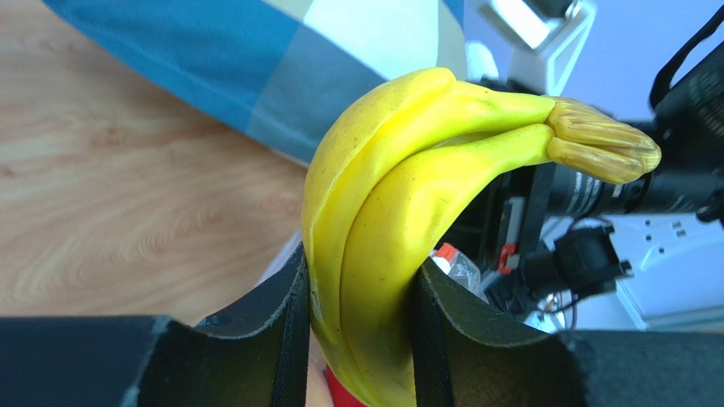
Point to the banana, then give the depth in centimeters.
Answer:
(399, 195), 10.6 centimeters

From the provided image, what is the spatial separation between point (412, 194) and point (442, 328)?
0.040 m

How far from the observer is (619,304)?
72.6 centimetres

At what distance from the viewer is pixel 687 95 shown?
0.162m

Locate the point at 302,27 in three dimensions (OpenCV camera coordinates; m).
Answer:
(-0.054, -0.150, 0.306)

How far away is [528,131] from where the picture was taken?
12.5 centimetres

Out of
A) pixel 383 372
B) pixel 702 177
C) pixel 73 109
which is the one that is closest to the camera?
pixel 383 372

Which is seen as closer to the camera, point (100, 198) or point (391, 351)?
point (391, 351)

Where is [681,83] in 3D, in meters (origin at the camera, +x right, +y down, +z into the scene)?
(0.146, -0.057, 0.168)

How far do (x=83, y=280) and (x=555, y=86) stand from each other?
33.9 cm

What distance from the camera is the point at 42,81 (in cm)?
30.9

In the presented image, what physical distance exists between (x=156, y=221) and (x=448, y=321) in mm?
310

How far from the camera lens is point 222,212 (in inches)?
13.80

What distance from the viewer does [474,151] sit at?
0.116 m

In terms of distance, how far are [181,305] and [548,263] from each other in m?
0.461

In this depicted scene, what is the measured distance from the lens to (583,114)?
0.127 metres

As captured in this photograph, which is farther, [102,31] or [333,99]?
[333,99]

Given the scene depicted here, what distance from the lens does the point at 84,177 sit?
11.70 inches
